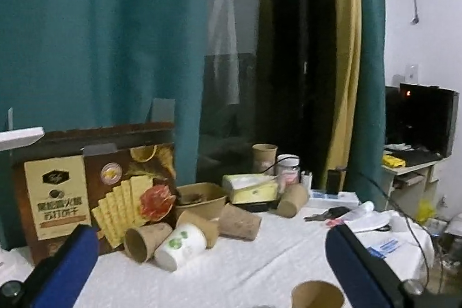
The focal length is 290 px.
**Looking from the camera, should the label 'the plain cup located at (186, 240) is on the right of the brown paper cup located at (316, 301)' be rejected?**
Yes.

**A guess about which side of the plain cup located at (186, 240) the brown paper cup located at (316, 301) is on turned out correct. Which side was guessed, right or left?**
Right.

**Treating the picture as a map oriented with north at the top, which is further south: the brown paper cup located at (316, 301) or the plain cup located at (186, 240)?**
The brown paper cup.

